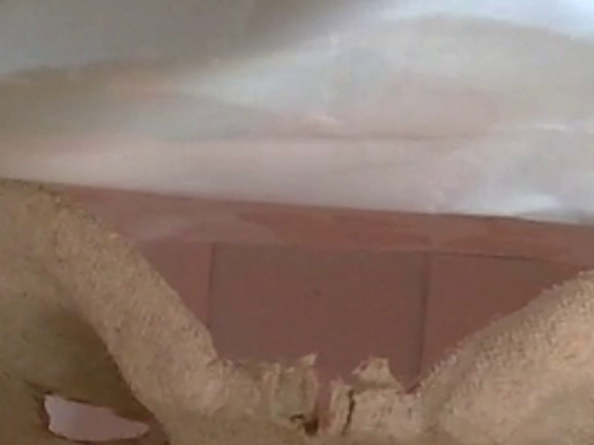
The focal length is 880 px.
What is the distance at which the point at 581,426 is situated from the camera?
9.7cm

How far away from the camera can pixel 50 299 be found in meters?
0.095

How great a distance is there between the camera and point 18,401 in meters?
0.117

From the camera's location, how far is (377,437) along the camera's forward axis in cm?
7.9

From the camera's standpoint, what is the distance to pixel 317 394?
0.080m
